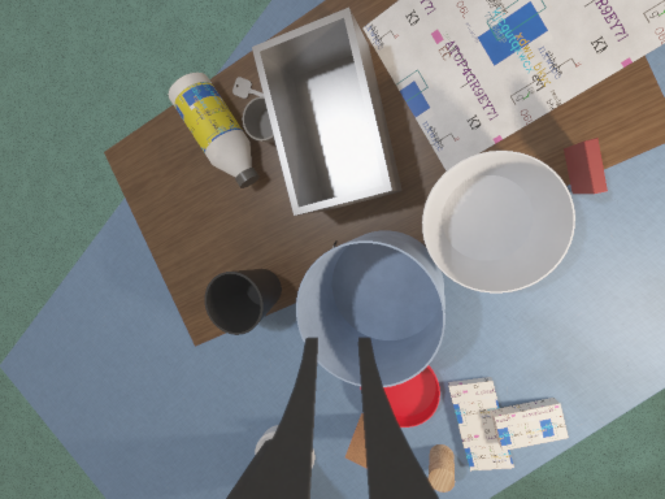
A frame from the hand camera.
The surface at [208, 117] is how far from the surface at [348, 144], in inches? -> 7.2
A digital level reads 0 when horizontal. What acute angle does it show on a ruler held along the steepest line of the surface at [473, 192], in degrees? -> 0
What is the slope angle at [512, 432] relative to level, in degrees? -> 11
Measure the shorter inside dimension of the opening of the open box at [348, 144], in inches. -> 3.8
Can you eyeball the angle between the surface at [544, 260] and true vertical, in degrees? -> 6
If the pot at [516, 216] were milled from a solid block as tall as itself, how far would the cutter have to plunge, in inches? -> 3.5
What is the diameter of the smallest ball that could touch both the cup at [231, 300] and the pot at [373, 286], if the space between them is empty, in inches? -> 2.4
